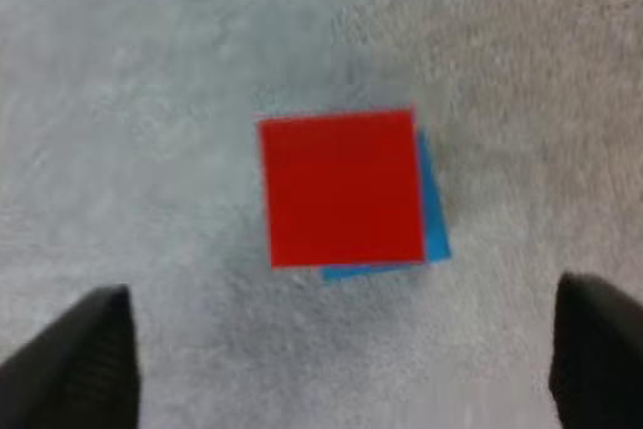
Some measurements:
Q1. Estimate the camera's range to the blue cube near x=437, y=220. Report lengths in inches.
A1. The depth is 8.7 inches.

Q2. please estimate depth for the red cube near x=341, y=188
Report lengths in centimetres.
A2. Somewhere near 18.0 centimetres.

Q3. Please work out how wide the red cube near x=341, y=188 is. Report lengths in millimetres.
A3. 37 millimetres or so.

